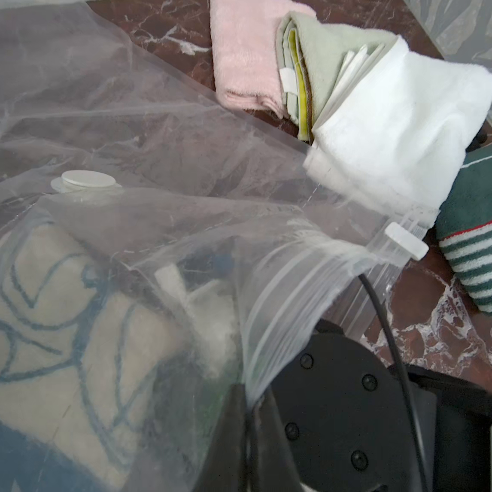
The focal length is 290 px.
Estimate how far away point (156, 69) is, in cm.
37.5
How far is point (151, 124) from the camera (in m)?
0.35
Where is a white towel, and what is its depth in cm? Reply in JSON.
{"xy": [402, 121], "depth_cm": 35.8}
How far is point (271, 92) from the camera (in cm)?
35.5
